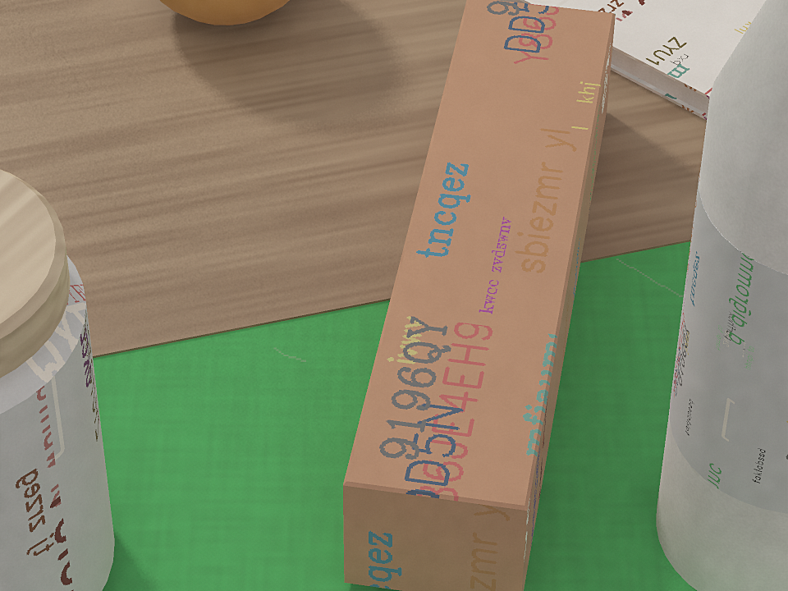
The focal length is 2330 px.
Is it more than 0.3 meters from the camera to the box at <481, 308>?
Yes
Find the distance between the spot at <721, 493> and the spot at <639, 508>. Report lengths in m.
The straight-line distance between the spot at <721, 493> and the spot at <639, 508> is 0.051 meters.
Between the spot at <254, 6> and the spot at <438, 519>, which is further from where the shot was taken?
Ranking the spot at <438, 519> and the spot at <254, 6> by depth, the farther comes out as the spot at <254, 6>.
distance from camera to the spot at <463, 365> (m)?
Seen from the camera, the spot at <463, 365> lies at a depth of 0.586 meters.
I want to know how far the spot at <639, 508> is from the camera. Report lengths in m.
The distance between the camera and the spot at <639, 508> comes out to 0.604 meters.
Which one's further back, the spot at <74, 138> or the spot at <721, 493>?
As for the spot at <74, 138> and the spot at <721, 493>, the farther away is the spot at <74, 138>.
